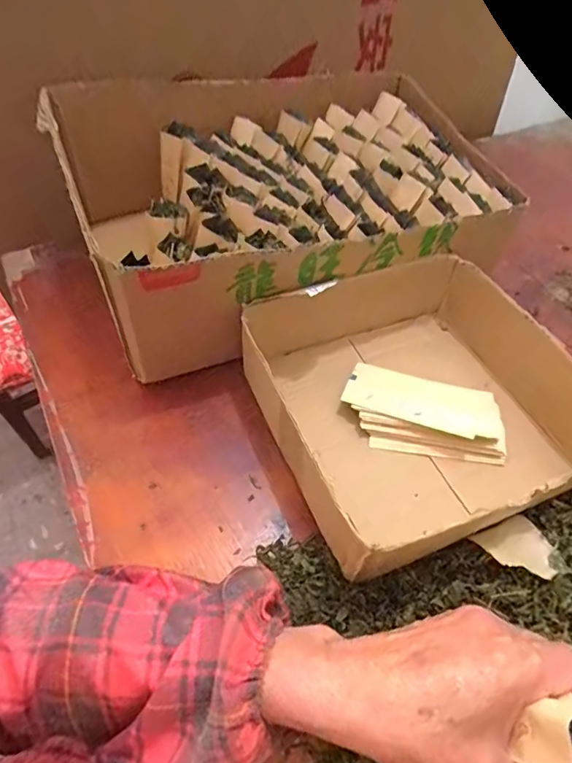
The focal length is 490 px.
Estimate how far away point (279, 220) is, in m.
0.434
